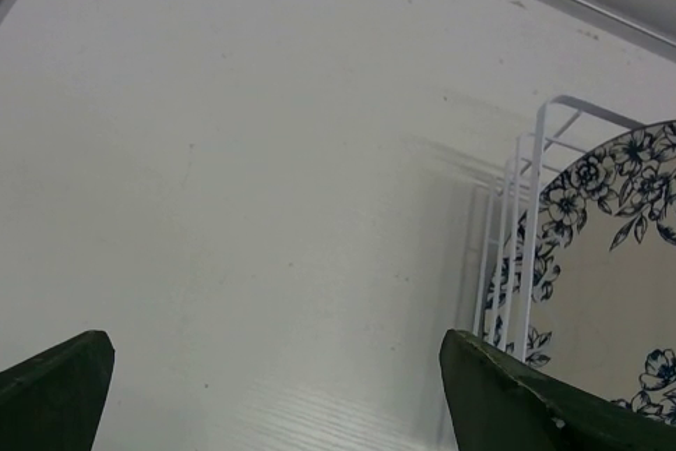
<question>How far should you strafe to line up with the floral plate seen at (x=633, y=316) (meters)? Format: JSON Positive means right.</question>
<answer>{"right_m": 0.205}</answer>
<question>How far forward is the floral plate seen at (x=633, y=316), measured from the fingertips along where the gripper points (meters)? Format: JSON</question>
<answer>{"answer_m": 0.104}</answer>
